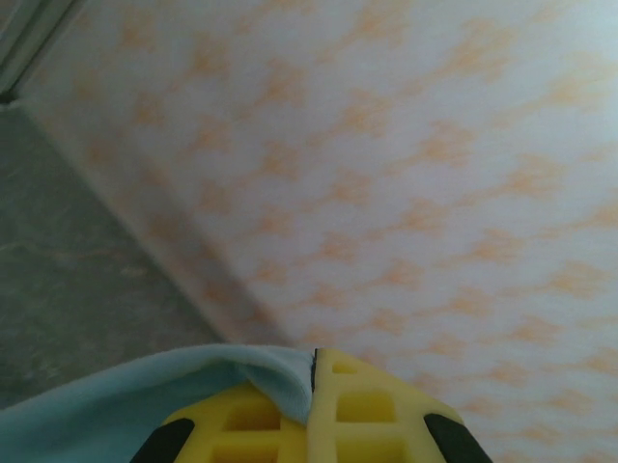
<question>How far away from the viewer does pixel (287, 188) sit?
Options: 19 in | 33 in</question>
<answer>19 in</answer>
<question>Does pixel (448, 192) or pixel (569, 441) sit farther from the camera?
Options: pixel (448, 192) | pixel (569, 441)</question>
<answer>pixel (569, 441)</answer>
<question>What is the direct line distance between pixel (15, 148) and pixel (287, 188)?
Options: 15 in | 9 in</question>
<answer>15 in</answer>
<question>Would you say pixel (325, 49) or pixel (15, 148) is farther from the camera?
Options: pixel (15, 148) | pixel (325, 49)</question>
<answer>pixel (15, 148)</answer>
